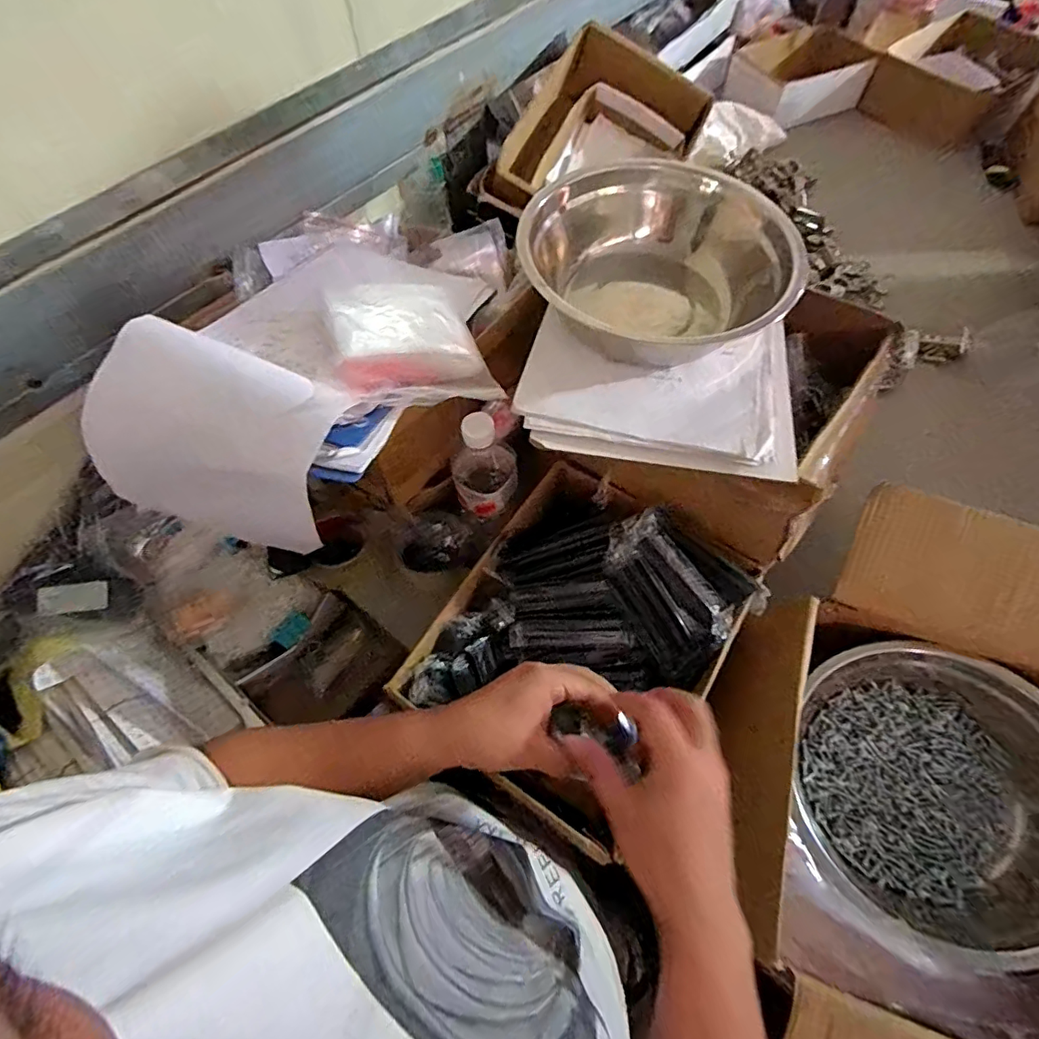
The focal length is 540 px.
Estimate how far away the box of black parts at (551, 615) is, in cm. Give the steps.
Opposite edges: (684, 519), (492, 781)
Physical size: about 33.7 cm
Apparent size = sqrt((684 - 492)^2 + (781 - 519)^2) = 325 px
Depth = focal length * physical size / apparent size = 540 * 33.7 / 325 = 56.0 cm
